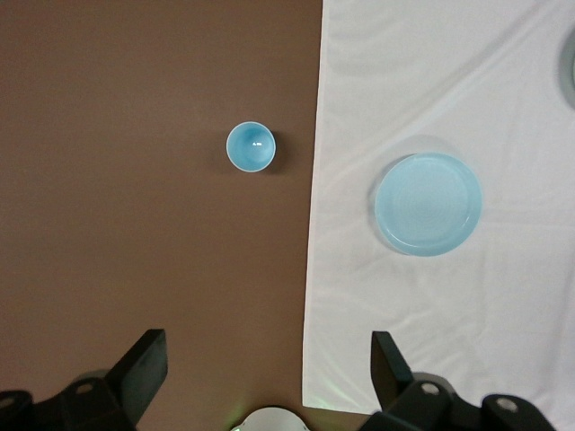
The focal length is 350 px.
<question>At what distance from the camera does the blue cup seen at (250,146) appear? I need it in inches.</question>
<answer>About 24.0 inches.</answer>
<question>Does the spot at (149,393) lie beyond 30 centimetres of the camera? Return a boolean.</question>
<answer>False</answer>
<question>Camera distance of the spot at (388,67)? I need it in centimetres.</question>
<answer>About 58.2 centimetres.</answer>
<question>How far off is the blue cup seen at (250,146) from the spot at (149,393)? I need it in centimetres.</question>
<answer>About 51.2 centimetres.</answer>
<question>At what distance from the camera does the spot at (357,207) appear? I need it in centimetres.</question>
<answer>About 62.4 centimetres.</answer>
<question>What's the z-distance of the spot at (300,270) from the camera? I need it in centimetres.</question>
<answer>About 65.2 centimetres.</answer>
